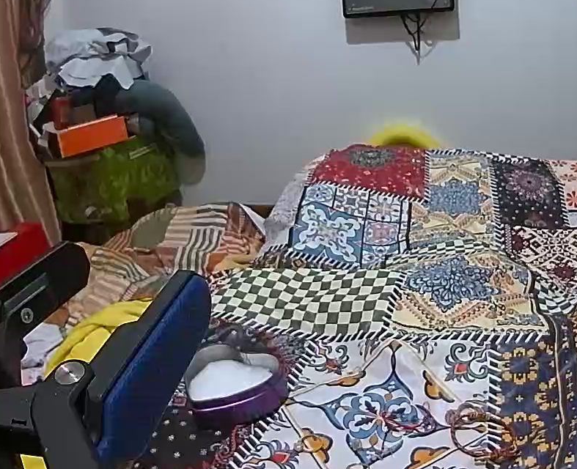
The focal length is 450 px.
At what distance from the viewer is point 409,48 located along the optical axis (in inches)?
58.97

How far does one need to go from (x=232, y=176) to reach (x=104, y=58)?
0.758m

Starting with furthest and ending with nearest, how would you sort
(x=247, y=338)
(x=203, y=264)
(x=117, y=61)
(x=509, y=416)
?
1. (x=117, y=61)
2. (x=203, y=264)
3. (x=247, y=338)
4. (x=509, y=416)

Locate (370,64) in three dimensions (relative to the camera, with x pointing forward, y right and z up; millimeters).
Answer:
(1578, 294, 627)

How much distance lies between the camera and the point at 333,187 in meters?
0.912

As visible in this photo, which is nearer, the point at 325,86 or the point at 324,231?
the point at 324,231

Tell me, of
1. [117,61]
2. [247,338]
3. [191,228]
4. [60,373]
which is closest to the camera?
[60,373]

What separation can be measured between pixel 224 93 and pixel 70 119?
26.21 inches

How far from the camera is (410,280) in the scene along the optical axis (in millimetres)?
531

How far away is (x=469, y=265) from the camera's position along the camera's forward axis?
1.885ft

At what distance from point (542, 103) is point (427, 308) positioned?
4.267ft

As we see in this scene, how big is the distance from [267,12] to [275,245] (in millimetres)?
1185

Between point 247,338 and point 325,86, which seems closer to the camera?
point 247,338

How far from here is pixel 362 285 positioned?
550 mm

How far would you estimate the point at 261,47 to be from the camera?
5.572 feet

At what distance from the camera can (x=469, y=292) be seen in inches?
20.76

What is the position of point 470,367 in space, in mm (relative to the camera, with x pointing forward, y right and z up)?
(413, 172, -138)

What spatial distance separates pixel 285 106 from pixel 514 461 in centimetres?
163.7

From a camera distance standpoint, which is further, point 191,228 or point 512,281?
point 191,228

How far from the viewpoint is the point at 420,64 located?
1.511 meters

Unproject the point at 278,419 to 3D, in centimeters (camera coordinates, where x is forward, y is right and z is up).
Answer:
(41.1, -1.6, -17.7)

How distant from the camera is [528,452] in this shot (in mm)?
300

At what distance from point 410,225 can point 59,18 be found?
7.047 feet
